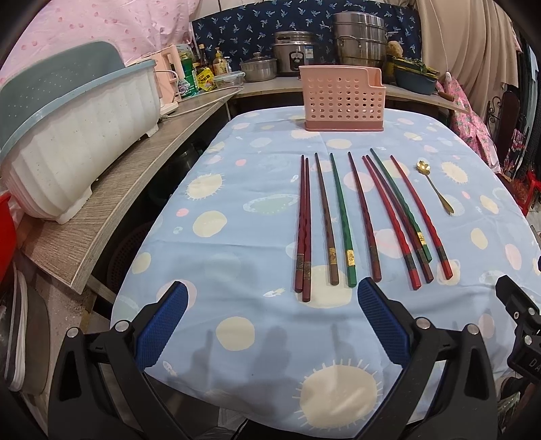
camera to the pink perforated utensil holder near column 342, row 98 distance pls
36.1 centimetres
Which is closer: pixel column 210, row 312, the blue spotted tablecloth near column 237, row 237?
pixel column 210, row 312
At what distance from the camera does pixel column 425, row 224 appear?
21.0 centimetres
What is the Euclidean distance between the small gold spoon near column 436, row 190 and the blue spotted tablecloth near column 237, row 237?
30.6 centimetres
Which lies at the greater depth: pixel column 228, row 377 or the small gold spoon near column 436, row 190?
the small gold spoon near column 436, row 190
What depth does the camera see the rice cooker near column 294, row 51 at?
76.1 centimetres
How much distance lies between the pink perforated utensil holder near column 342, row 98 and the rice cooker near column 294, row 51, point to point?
69.2 centimetres
